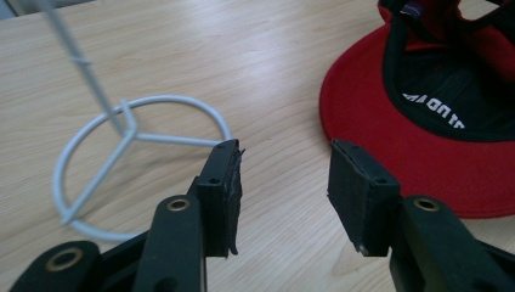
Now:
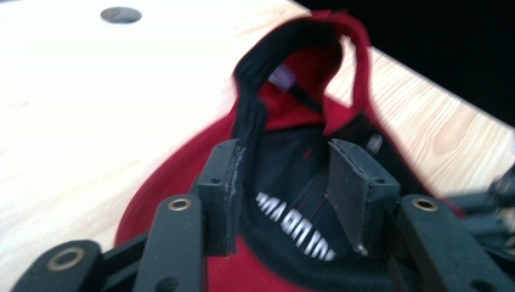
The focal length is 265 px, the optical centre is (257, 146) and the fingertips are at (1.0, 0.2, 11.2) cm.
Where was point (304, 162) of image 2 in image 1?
[436, 72]
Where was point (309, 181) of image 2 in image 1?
[445, 81]
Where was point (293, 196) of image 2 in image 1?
[432, 90]
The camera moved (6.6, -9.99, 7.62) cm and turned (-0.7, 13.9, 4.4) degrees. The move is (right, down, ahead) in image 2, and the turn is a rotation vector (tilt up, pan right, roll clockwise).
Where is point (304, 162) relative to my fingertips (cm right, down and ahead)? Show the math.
In image 1: (436, 72)
Lens distortion: small
With the camera's turn undone = (436, 72) rotated by (0.7, -13.9, -4.4) degrees = (349, 68)
Disparity in y = 68 - 162 = -94 px
Pixels from centre = 68 - 146 = -78 px
Depth = (focal length * move down - pixels from centre * move ahead) / disparity = (265 * (-9.99) - (-78) * 7.62) / (-94) = (-2647.35 - (-594.36)) / (-94) = -2052.99 / (-94) = 21.8 cm
Right of the camera = (x - centre x) * depth / focal length = (304 - 257) * 21.8 / 265 = 3.9 cm
Down from the camera = (y - centre y) * depth / focal length = (162 - 146) * 21.8 / 265 = 1.3 cm
From the fingertips = (right, down, depth) - fingertips = (3.9, 1.3, 21.8) - (1.0, 0.2, 11.2) = (2.9, 1.1, 10.6) cm
Between the fingers? no
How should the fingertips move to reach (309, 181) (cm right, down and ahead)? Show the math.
In image 1: (445, 81)
Lens distortion: small
With the camera's turn undone = (445, 81) rotated by (0.7, -13.9, -4.4) degrees = (357, 75)
Disparity in y = 75 - 181 = -106 px
Pixels from centre = 75 - 146 = -71 px
Depth = (focal length * move down - pixels from centre * move ahead) / disparity = (265 * (-9.99) - (-71) * 7.62) / (-106) = (-2647.35 - (-541.02)) / (-106) = -2106.33 / (-106) = 19.9 cm
Right of the camera = (x - centre x) * depth / focal length = (309 - 257) * 19.9 / 265 = 3.9 cm
Down from the camera = (y - centre y) * depth / focal length = (181 - 146) * 19.9 / 265 = 2.6 cm
From the fingertips = (right, down, depth) - fingertips = (3.9, 2.6, 19.9) - (1.0, 0.2, 11.2) = (2.9, 2.4, 8.7) cm
Between the fingers? no
